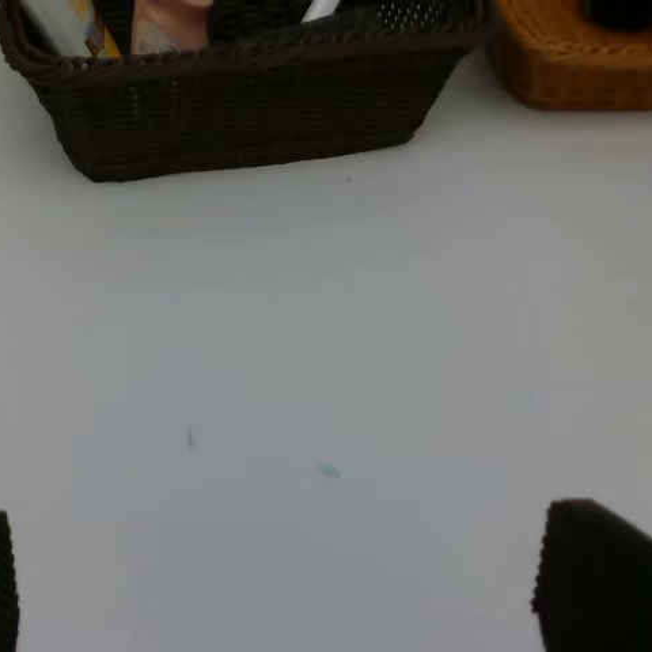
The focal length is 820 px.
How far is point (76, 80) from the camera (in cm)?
34.9
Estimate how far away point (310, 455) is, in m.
0.33
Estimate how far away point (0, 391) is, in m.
0.34
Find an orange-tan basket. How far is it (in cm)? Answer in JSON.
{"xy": [554, 60], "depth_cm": 44.0}
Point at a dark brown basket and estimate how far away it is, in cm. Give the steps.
Pixel: (228, 105)
Opposite edges: (34, 91), (439, 91)
Apparent size = 439 - 34 = 405 px
True size: about 19.9 cm
Distance from the camera = focal length * true size / apparent size = 820 * 19.9 / 405 = 40.3 cm
